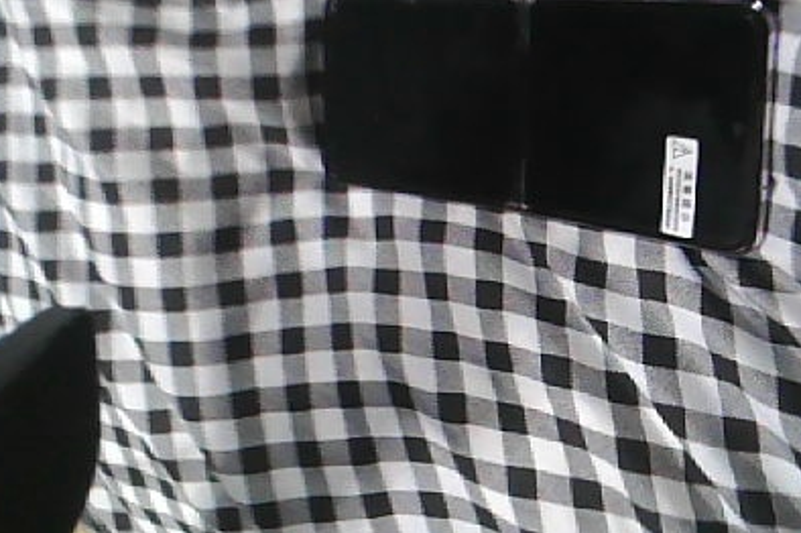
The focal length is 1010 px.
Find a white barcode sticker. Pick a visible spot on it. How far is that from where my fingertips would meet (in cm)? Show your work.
Where the fingertips would meet: pixel (462, 375), depth: about 12.0 cm
White barcode sticker: pixel (678, 182), depth: about 30.6 cm
Forward = object depth - fingertip depth = 30.6 - 12.0 = 18.6 cm
Right of the fingertips: about 6.5 cm
Down from the fingertips: about -1.2 cm
Total distance = sqrt(forward^2 + right^2 + down^2) = sqrt(18.6^2 + 6.5^2 + (-1.2)^2) = 19.7 cm
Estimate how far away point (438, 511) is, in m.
0.357
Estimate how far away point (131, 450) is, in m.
0.413
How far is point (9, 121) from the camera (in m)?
0.410
